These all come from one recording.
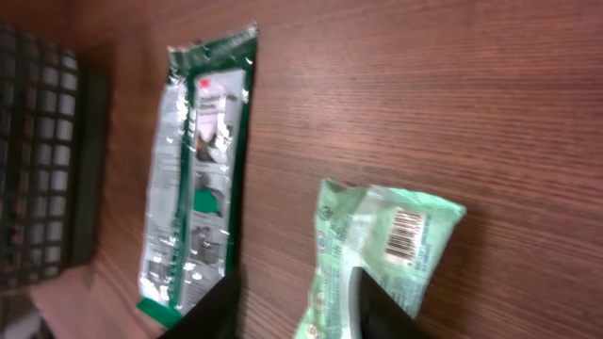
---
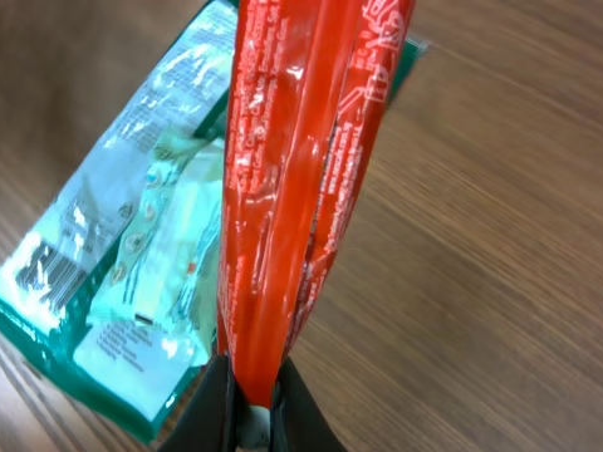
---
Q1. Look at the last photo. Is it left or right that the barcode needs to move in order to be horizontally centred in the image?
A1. right

